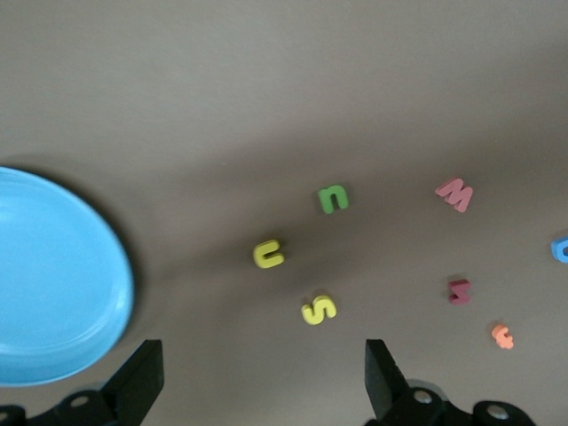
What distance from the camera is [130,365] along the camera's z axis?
12.7 centimetres

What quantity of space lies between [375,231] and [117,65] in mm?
264

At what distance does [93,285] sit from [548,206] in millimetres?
448

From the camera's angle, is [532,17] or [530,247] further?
[530,247]

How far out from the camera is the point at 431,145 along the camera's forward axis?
0.317m

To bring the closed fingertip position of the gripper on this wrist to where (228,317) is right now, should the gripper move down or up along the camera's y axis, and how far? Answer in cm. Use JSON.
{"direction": "down", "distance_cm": 3.7}

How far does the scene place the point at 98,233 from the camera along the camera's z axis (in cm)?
28.4

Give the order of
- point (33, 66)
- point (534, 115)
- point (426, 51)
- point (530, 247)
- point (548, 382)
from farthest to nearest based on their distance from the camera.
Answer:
1. point (548, 382)
2. point (530, 247)
3. point (534, 115)
4. point (426, 51)
5. point (33, 66)

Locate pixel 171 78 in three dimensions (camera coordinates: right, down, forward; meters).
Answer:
(-0.092, -0.111, 0.274)

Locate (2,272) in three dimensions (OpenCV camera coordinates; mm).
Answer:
(-244, 48, 293)

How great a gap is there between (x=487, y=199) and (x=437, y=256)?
0.075m

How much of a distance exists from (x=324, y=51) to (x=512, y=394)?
45.1cm

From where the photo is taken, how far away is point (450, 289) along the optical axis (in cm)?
36.2

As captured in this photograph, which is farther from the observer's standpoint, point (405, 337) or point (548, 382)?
point (548, 382)

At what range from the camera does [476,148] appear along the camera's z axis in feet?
1.060

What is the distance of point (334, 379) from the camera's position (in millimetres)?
377

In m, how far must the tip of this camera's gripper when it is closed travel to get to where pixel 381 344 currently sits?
0.055

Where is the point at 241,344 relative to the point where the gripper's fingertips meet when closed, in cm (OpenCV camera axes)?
(-3.5, 6.8, 18.6)

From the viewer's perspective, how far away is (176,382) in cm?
35.2

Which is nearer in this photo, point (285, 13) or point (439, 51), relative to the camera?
point (285, 13)

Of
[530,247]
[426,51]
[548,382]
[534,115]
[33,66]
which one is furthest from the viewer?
[548,382]

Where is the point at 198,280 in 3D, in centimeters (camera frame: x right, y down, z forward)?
(-8.3, 6.0, 32.4)

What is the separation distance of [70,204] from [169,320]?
139mm

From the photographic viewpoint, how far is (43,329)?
30.9 centimetres

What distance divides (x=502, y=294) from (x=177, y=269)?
344 mm

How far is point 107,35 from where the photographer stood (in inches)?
10.24

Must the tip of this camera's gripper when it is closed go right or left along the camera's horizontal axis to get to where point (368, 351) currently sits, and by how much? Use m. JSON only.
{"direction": "right", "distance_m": 0.045}
